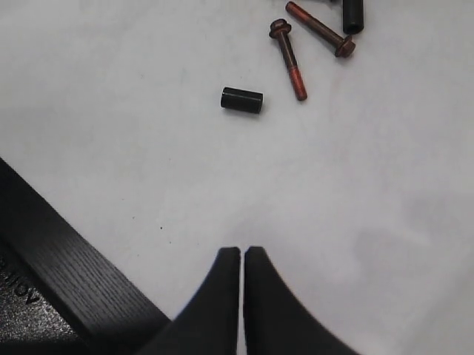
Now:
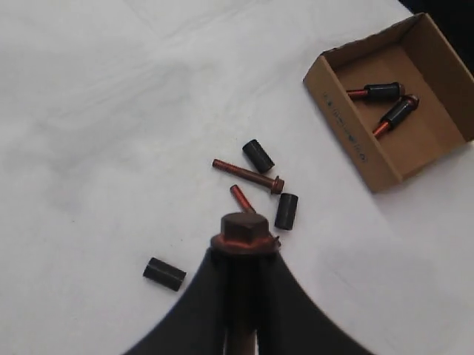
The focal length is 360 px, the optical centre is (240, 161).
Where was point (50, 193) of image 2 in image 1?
[114, 57]
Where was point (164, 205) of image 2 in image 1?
[223, 42]
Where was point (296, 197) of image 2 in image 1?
out of view
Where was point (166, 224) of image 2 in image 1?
[230, 59]
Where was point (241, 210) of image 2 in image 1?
[303, 28]
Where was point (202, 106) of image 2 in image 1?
out of view
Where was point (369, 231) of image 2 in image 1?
[453, 13]
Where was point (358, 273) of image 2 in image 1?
[451, 57]
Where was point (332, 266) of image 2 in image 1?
[419, 57]
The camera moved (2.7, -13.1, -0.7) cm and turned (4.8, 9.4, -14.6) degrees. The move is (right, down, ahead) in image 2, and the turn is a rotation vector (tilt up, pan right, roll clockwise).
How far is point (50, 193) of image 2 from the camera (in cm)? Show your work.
In image 1: (114, 57)
Lens distortion: small
With the camera's turn undone = (114, 57) rotated by (-4.8, -9.4, 14.6) degrees = (77, 46)
Parallax in y = 46 - 193 = -147 px
Pixels from centre = 46 - 161 = -115 px
Depth = (focal length × move down - pixels from centre × move ahead) / parallax = (360 × (-13.1) - (-115) × (-0.7)) / (-147) = (-4716 - 80.5) / (-147) = -4796.5 / (-147) = 32.6 cm
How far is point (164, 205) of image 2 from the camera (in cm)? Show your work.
In image 1: (223, 42)
Lens distortion: small
With the camera's turn undone = (223, 42) rotated by (-4.8, -9.4, 14.6) degrees = (191, 65)
Parallax in y = 65 - 205 = -140 px
Pixels from centre = 65 - 161 = -96 px
Depth = (focal length × move down - pixels from centre × move ahead) / parallax = (360 × (-13.1) - (-96) × (-0.7)) / (-140) = (-4716 - 67.2) / (-140) = -4783.2 / (-140) = 34.2 cm
